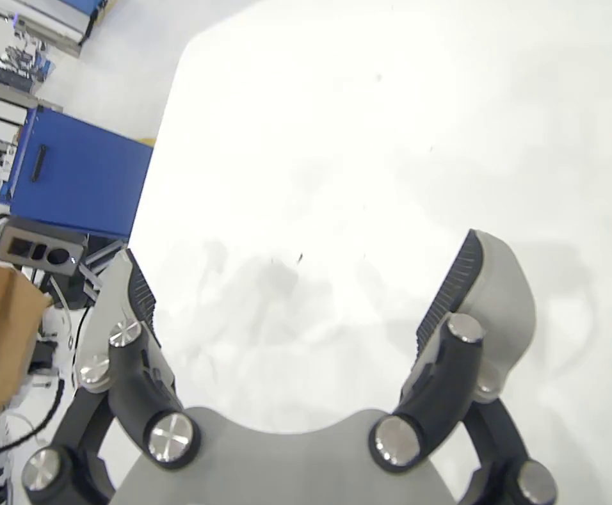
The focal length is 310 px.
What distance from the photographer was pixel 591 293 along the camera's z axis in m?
0.20

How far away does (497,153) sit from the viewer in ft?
0.79

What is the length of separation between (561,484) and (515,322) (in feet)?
0.63

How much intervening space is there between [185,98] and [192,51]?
4.64 inches

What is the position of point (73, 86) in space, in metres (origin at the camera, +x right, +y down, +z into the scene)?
(-3.668, -2.633, 4.368)

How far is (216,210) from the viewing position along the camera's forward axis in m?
0.45

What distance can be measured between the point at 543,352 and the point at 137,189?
140.4 cm

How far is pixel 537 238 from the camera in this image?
218mm

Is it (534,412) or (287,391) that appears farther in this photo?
(287,391)

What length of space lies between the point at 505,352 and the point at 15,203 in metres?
1.37

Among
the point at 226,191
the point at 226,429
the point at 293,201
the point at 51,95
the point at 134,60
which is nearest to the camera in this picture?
the point at 226,429

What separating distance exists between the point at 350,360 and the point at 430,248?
119 millimetres

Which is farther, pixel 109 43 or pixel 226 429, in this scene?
pixel 109 43

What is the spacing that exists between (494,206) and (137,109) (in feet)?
10.03

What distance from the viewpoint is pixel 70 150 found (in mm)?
1046

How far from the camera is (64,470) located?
5.9 centimetres

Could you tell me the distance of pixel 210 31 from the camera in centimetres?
56.1

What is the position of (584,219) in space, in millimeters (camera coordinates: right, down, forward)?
(180, -21, 204)

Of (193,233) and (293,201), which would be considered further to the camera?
(193,233)

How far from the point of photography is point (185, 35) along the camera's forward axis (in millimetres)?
2213

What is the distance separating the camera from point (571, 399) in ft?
0.64

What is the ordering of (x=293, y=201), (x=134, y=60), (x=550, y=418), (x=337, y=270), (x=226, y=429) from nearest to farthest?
(x=226, y=429)
(x=550, y=418)
(x=337, y=270)
(x=293, y=201)
(x=134, y=60)

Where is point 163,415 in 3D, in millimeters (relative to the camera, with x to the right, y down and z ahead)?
(-29, 34, 63)
